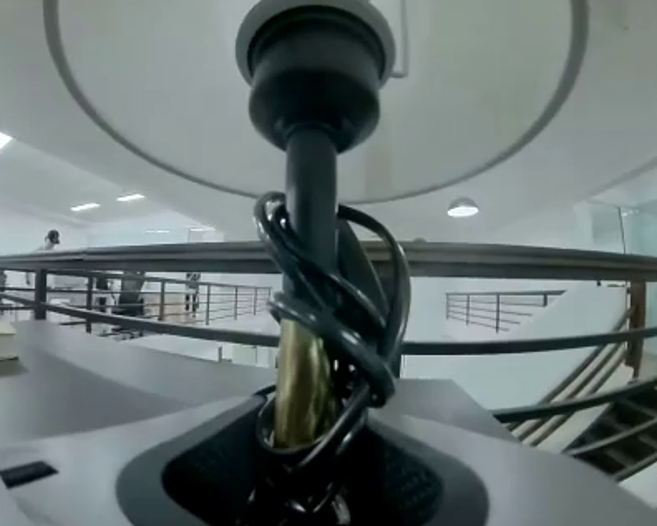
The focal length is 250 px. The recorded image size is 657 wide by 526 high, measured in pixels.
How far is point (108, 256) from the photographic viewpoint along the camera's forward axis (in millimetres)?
627

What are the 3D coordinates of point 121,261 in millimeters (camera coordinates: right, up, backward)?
(-623, 10, -618)

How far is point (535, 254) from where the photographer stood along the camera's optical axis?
19.93 inches

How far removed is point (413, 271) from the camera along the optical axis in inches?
21.07

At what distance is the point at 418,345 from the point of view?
21.15 inches

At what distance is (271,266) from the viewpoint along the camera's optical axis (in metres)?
0.57

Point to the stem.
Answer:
[304, 350]

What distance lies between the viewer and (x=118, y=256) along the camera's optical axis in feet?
2.03

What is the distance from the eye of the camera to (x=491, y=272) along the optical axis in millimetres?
518

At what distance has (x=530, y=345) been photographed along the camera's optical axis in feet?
1.68
